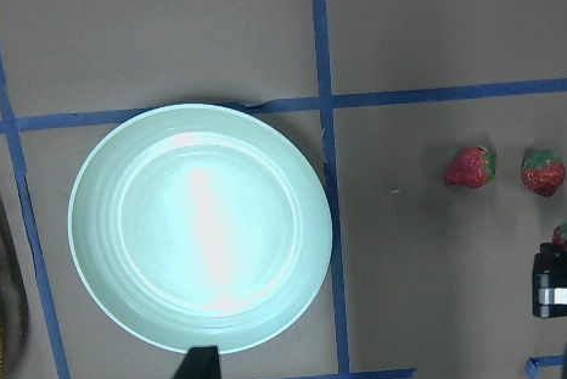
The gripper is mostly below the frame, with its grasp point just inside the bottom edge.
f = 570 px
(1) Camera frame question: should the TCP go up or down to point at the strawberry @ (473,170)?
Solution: Head up to aim at the strawberry @ (473,170).
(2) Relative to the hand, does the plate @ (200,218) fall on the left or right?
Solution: Pretty sure it's left.
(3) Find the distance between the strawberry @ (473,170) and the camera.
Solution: 0.423 m from the camera.
